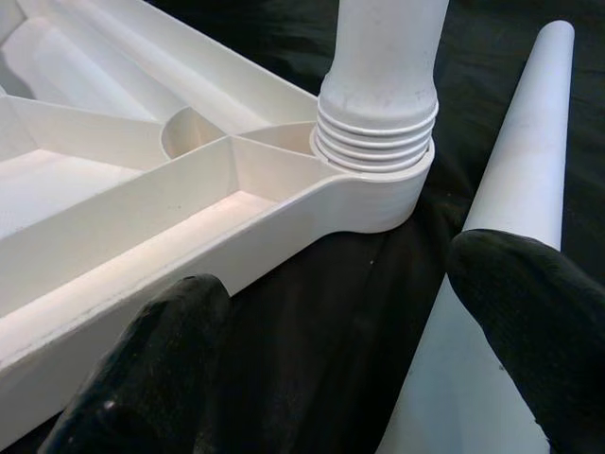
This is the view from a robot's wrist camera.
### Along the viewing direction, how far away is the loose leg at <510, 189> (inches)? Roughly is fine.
7 in.

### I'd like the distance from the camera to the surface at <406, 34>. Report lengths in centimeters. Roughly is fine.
13 cm.

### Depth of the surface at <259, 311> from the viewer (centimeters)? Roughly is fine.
15 cm.

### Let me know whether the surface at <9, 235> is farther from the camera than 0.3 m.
No.

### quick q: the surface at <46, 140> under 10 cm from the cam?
No.

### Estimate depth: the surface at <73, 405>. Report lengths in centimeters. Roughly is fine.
6 cm.

